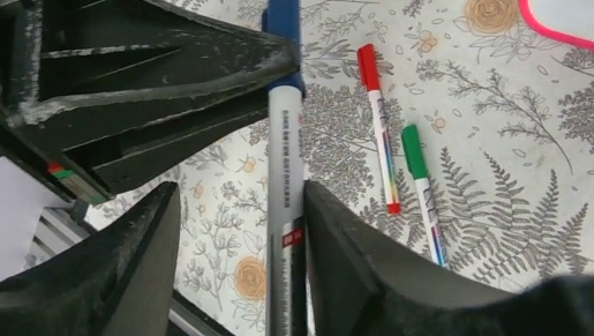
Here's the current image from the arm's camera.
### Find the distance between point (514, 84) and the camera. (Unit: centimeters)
That's 37 centimeters.

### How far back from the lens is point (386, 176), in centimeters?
I'd estimate 40 centimeters.

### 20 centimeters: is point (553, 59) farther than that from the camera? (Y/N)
Y

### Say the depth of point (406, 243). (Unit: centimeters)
Its depth is about 40 centimeters.

